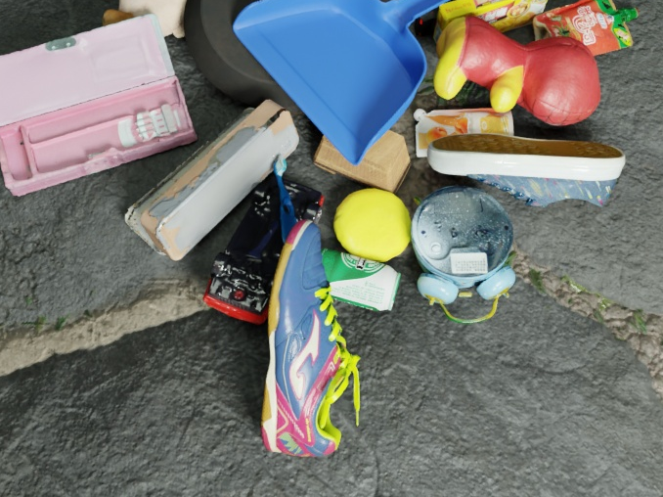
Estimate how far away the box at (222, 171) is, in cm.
105.3
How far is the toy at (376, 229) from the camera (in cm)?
105.5
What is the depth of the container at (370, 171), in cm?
109.1
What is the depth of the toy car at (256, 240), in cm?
103.0
